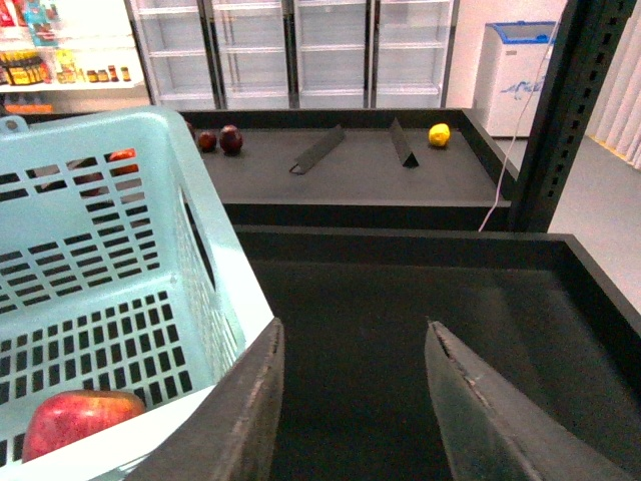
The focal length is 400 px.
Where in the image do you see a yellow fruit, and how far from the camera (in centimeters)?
(440, 134), 130.4 centimeters

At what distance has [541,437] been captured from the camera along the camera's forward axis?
0.062 meters

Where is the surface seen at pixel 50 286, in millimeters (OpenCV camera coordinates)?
(-273, 41, 400)

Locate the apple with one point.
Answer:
(79,419)

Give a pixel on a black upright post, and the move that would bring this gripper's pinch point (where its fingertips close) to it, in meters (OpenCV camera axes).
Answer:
[567, 109], offset (0.398, -0.246, 0.549)

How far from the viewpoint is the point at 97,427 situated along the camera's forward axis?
0.286 m

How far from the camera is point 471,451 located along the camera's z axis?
0.075 m

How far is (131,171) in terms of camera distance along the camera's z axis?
0.372m

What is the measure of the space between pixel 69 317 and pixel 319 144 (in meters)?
0.983

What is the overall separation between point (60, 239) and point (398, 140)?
3.691 feet

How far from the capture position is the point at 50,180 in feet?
1.114

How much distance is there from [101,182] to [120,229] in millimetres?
58

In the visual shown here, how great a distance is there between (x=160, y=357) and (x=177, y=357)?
0.053ft

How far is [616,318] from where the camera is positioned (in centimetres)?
59.6

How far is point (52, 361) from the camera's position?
39.0 centimetres

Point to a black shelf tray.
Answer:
[401,292]

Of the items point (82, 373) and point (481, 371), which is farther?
point (82, 373)

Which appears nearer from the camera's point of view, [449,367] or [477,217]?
[449,367]

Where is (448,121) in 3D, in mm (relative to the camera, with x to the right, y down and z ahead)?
(468, -453, 1459)

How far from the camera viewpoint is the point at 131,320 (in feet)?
1.362

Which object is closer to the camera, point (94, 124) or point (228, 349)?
point (228, 349)
